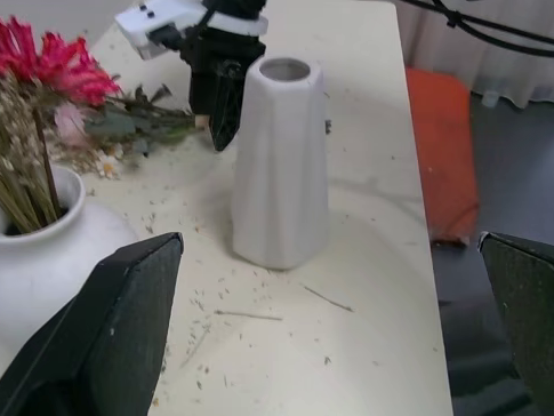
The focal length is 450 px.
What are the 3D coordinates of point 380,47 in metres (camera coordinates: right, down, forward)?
(0.137, -0.211, 0.588)

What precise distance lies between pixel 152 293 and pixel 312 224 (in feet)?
0.743

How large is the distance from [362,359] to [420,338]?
0.141 feet

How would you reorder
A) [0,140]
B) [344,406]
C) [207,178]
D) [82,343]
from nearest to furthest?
[82,343], [0,140], [344,406], [207,178]

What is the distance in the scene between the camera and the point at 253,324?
11.62 inches

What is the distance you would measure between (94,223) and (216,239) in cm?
14.9

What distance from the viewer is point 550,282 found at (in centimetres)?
7.5

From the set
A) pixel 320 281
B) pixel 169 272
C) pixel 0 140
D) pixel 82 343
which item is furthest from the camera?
pixel 320 281

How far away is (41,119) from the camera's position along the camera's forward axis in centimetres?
17.7

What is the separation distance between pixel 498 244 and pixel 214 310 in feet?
0.767

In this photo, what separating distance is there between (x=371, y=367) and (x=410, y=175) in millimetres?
194

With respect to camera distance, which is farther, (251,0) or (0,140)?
(251,0)

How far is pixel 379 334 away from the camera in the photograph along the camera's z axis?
0.292 metres

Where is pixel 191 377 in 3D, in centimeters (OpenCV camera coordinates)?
(-5.2, 10.3, 26.8)

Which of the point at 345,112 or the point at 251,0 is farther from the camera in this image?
the point at 345,112

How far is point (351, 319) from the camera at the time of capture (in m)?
0.299

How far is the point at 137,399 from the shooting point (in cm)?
7.5

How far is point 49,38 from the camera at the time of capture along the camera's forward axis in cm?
17.8

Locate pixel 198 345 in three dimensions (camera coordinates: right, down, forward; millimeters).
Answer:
(-50, 88, 283)

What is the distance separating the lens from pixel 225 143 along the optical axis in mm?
409

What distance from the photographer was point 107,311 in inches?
2.64

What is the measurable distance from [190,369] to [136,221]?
13.6 centimetres

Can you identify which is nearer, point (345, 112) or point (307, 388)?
point (307, 388)
